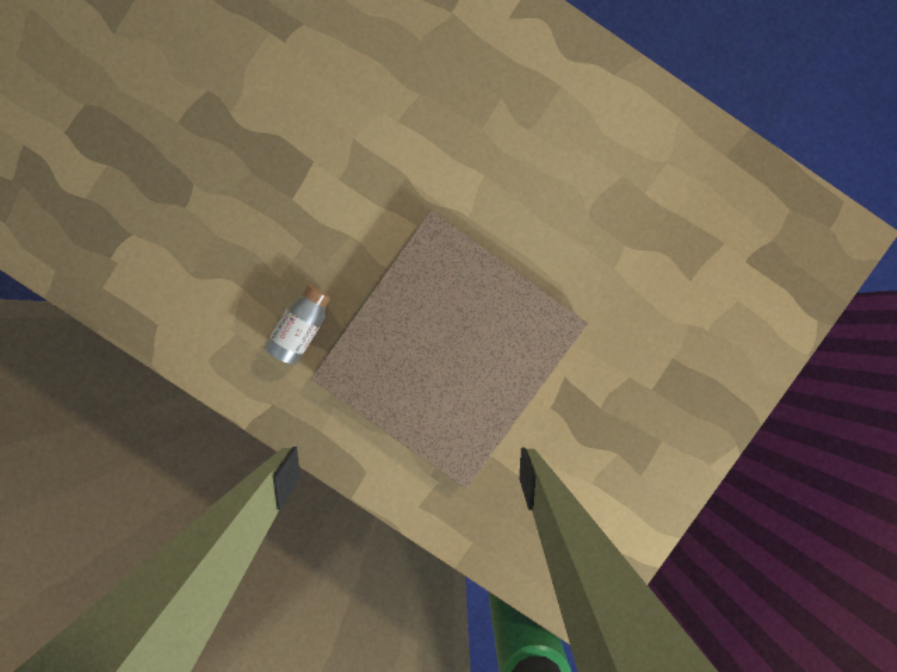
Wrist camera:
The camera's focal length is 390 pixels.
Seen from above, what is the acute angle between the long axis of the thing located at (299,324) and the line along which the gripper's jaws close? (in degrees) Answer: 58
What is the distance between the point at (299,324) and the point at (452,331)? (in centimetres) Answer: 17.6
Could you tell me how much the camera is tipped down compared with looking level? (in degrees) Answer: 88
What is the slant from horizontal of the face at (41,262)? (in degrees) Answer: 0
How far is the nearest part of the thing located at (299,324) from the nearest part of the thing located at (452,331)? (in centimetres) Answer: 2.6
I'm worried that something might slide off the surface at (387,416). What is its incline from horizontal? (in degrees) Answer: 0
